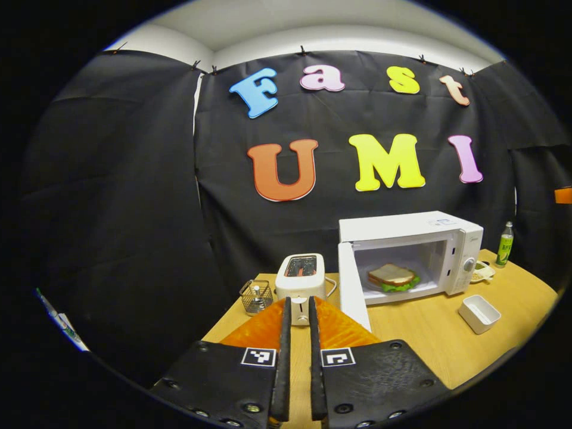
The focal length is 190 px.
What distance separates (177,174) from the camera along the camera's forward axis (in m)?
0.698

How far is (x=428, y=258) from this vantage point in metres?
0.446

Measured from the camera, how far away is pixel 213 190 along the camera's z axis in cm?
78.6

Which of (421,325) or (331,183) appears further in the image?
(331,183)

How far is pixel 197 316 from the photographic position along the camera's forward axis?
27.13 inches

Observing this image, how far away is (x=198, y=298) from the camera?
0.716 m

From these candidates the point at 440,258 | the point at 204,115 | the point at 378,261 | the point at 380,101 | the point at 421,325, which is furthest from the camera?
the point at 204,115

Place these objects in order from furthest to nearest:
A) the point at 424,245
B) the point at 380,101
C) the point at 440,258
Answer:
the point at 380,101 → the point at 424,245 → the point at 440,258

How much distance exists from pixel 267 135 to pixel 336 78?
0.498 metres

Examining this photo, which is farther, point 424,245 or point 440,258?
point 424,245

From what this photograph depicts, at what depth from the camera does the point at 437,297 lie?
1.227ft

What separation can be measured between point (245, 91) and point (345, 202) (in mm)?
788

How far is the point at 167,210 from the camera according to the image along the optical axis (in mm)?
657

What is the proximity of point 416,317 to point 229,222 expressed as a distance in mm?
789

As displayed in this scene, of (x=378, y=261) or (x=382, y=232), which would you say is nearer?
(x=382, y=232)

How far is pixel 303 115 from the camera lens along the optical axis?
2.448ft

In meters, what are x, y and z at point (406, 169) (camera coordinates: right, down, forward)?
(0.531, -0.233, 0.703)

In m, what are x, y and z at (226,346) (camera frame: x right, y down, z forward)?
(-0.029, 0.067, 0.063)

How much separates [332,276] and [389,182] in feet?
1.675

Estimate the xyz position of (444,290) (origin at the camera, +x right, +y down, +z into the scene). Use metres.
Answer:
(0.454, 0.253, 0.365)

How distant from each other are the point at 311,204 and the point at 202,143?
1.960 ft

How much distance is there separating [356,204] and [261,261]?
1.650 feet

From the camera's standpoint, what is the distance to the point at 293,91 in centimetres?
73.3
